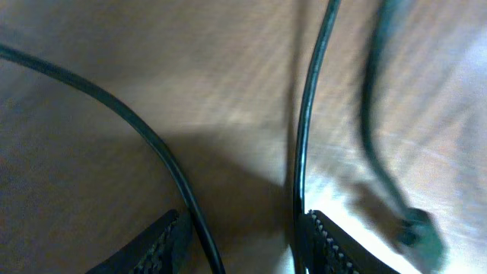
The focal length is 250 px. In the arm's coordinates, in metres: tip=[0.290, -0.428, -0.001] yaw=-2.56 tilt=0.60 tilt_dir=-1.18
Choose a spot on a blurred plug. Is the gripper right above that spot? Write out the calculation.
Blurred plug: pixel (418, 233)
Where the gripper would land: (241, 222)
Offset right in the picture ≈ 0.077 m
Offset up in the picture ≈ -0.005 m
Picture right, in the arm's axes = (cos(yaw), sin(yaw)) = (cos(-2.56), sin(-2.56)) = (-0.836, -0.549)
Picture up, in the arm's axes = (-sin(yaw), cos(yaw)) = (0.549, -0.836)
Move = offset right * picture right + offset up * picture up = 0.077 * (-0.836, -0.549) + (-0.005) * (0.549, -0.836) = (-0.067, -0.038) m
Target = tip + move = (0.290, -0.428) + (-0.067, -0.038) = (0.223, -0.466) m
Distance to move = sqrt((-0.067)^2 + (-0.038)^2) = 0.077 m
Lined up (within 0.02 m)? 0.077 >= 0.02, so no
